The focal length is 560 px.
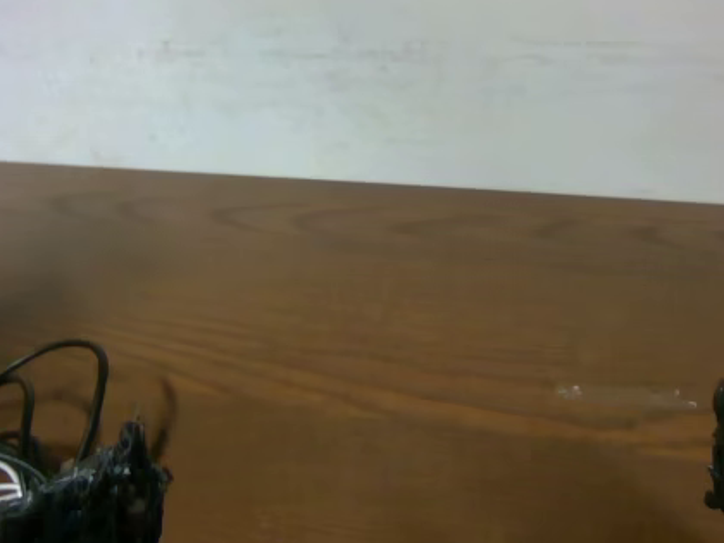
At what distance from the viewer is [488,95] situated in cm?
55.8

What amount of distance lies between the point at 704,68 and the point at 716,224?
14.9 centimetres

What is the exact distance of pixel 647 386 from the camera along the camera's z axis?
336 millimetres

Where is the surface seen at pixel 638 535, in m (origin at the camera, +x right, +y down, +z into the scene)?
(0.132, 0.126, 0.255)

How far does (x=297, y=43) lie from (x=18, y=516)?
0.58 m

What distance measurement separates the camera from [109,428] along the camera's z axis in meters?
0.35

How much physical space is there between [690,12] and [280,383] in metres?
0.48

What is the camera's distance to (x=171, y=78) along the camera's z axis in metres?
0.65

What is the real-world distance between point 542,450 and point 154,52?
1.908 ft

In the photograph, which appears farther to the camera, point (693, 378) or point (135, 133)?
point (135, 133)

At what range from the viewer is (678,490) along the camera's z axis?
27.3 centimetres

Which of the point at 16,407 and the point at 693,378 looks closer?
the point at 693,378

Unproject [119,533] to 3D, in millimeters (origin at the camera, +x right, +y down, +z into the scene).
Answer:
(-37, 41, 91)

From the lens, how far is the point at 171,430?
13.40 inches

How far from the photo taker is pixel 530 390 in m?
0.34

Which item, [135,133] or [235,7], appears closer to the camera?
[235,7]

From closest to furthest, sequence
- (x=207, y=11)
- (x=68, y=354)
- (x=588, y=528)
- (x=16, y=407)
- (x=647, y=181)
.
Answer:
(x=588, y=528) < (x=16, y=407) < (x=68, y=354) < (x=647, y=181) < (x=207, y=11)

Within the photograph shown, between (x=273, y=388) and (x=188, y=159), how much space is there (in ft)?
1.38

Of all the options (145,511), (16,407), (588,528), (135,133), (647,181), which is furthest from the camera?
(135,133)

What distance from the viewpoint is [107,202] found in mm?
641

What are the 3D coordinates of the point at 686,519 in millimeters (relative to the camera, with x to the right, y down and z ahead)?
(159, 122, 258)

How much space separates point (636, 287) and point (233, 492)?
1.090 ft

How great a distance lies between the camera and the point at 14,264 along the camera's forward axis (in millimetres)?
531
